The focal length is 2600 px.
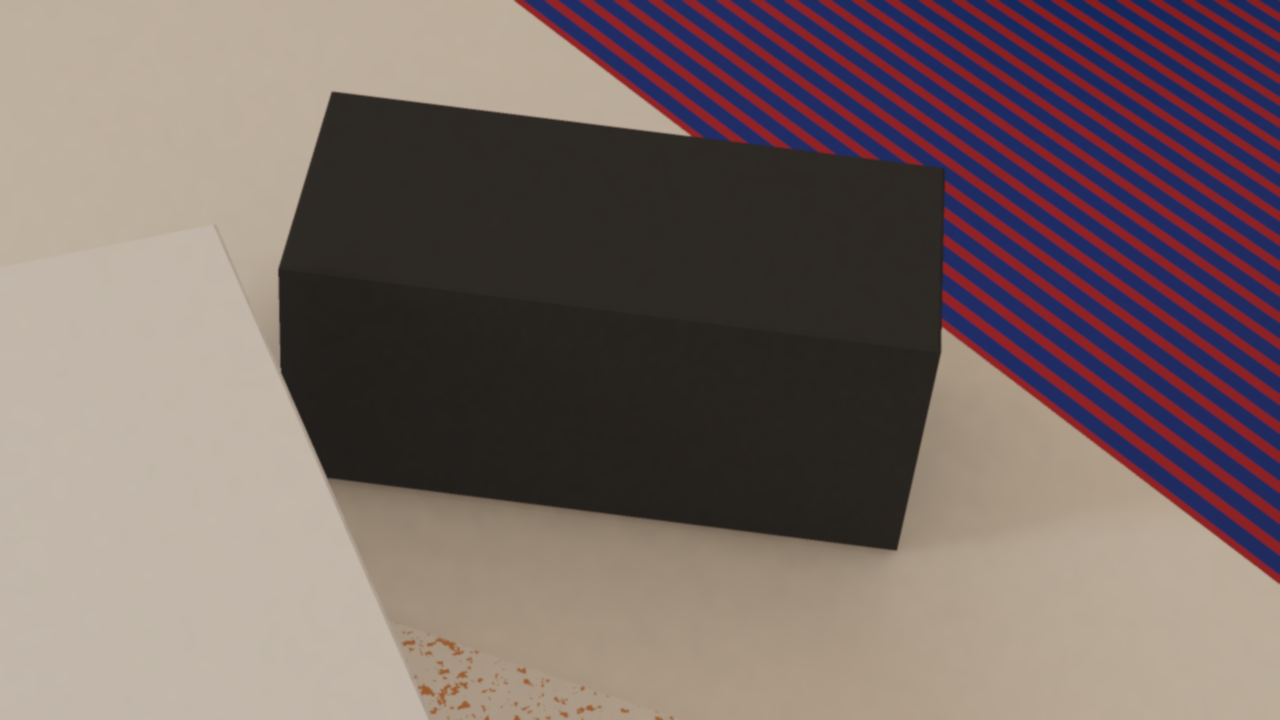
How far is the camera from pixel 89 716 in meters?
0.418

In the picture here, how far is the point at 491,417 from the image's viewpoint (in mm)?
547

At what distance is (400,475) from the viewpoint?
22.11 inches

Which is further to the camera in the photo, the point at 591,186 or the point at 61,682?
the point at 591,186

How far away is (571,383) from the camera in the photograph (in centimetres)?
53.7

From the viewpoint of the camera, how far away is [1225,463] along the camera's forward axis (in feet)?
4.980

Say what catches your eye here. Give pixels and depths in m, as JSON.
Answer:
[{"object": "box", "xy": [614, 319], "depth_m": 0.524}]

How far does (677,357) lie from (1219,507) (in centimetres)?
101.9

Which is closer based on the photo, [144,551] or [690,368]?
[144,551]

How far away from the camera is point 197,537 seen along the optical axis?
0.448 meters

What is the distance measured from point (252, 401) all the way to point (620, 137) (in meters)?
0.124

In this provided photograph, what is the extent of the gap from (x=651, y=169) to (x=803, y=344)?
0.057 meters

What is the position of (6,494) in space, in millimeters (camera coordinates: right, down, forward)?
(-110, 23, 451)

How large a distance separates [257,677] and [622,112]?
0.271 meters

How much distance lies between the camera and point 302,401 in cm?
54.9

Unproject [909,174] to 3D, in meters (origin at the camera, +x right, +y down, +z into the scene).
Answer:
(0.058, -0.040, 0.560)

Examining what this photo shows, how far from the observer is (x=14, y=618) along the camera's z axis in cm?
43.2

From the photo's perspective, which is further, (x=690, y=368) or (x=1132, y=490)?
(x=1132, y=490)
